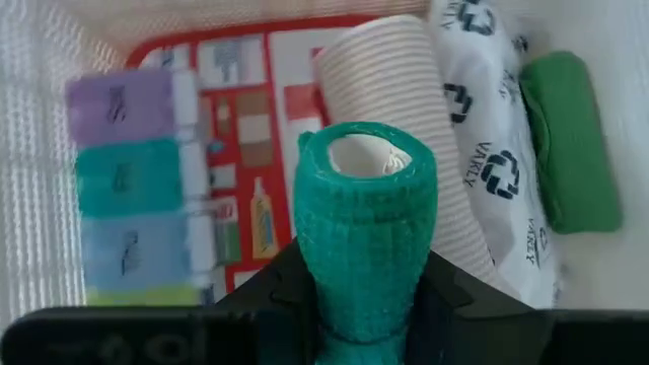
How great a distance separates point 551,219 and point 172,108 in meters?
0.211

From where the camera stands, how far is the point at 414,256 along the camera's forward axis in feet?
0.226

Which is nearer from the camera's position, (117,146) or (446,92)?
(117,146)

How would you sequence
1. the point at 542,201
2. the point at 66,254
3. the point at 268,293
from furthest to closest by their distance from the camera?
the point at 542,201, the point at 66,254, the point at 268,293

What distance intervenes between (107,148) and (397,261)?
139mm

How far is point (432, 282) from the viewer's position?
7.2cm

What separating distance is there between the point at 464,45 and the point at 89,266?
202mm

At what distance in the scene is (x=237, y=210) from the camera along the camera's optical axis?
167 millimetres

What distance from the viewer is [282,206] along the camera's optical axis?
0.169 m

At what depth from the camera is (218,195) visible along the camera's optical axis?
16.6 centimetres

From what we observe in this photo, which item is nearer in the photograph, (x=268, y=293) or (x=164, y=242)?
(x=268, y=293)

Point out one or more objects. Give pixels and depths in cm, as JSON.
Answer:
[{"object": "green tube", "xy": [568, 142], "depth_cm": 18.2}, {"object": "upright green roll", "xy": [366, 219], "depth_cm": 6.3}, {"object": "rainbow pill organizer", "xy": [128, 193], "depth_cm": 14.3}, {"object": "white printed packet", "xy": [487, 142], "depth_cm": 16.0}, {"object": "red pouch", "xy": [254, 121], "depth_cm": 17.1}, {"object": "beige roll", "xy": [390, 101], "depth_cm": 13.8}]

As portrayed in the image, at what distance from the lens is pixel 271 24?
0.579ft

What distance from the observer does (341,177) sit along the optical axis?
0.205 ft

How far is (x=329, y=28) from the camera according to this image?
17.7 centimetres

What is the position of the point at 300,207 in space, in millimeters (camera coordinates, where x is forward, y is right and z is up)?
(70, -6, -5)

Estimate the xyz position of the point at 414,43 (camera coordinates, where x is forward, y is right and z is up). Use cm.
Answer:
(14.3, 3.8, 6.2)

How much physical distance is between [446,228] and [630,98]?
125mm
